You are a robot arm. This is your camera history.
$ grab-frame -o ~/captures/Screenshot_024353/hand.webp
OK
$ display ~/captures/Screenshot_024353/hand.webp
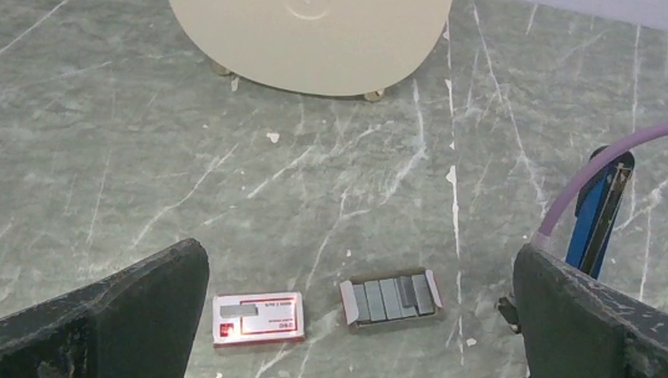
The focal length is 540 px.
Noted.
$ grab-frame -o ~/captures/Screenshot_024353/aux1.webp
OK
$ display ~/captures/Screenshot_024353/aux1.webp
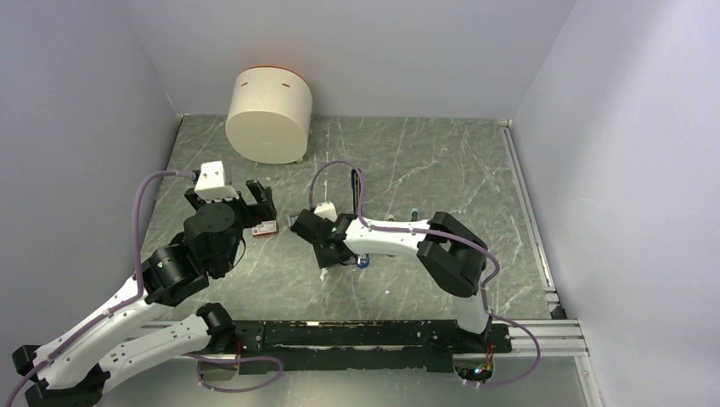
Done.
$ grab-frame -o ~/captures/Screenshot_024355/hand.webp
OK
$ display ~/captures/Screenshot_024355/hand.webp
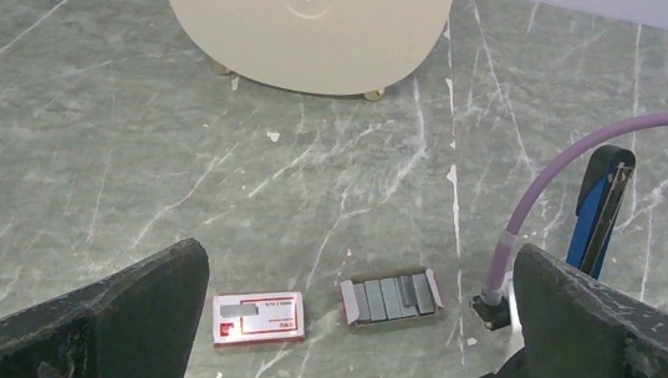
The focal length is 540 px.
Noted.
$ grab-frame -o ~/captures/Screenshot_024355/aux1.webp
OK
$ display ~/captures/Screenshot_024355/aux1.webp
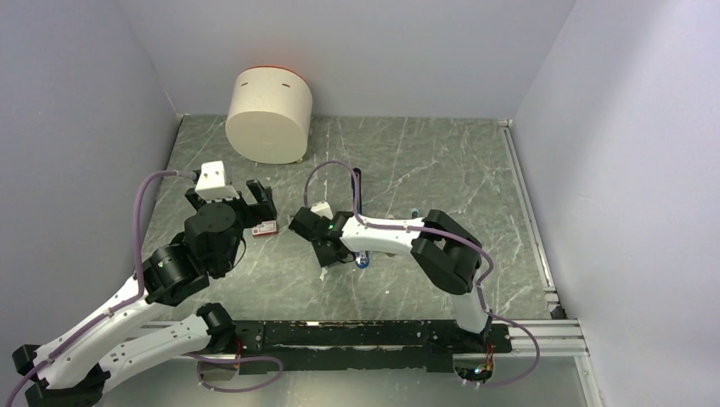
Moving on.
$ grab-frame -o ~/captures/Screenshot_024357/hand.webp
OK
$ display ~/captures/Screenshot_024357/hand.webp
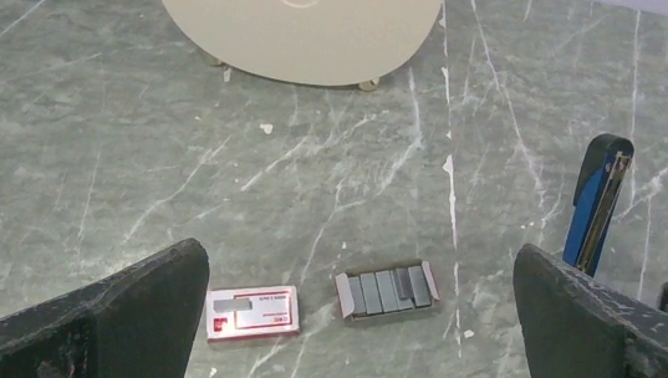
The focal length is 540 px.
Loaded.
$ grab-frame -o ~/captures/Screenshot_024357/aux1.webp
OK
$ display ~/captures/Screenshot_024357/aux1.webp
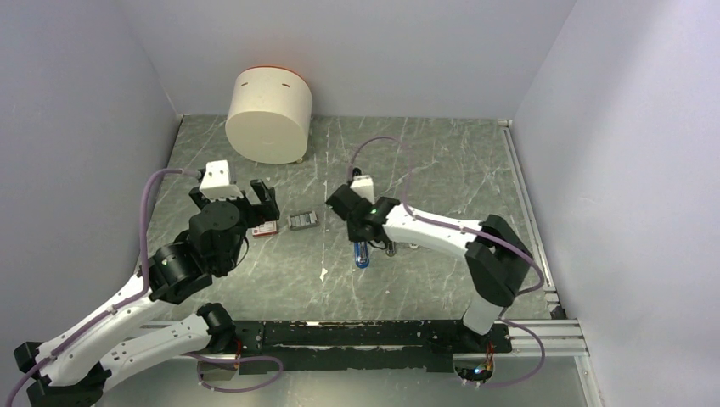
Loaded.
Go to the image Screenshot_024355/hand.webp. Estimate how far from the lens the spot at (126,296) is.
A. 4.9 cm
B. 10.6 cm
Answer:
B
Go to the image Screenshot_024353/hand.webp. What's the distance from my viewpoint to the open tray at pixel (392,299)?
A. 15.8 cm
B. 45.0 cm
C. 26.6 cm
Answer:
B
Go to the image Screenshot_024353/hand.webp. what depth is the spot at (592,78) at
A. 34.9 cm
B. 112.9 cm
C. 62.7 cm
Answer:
C
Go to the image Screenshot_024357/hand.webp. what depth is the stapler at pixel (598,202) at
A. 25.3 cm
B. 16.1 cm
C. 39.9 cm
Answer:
C
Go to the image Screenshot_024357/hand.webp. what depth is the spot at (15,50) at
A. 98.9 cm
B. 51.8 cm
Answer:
B
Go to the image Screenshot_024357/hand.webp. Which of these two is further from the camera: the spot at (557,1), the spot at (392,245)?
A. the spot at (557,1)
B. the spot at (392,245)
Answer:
A
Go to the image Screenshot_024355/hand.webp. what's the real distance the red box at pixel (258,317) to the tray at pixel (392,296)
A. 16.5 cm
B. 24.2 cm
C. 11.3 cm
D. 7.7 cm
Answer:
C
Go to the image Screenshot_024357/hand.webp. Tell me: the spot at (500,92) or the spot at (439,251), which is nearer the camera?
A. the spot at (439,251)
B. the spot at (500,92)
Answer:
A
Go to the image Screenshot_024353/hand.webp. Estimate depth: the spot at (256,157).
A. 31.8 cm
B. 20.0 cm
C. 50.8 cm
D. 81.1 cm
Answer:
C
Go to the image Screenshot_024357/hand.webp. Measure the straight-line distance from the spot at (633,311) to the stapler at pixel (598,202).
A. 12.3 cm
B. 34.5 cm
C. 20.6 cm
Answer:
B
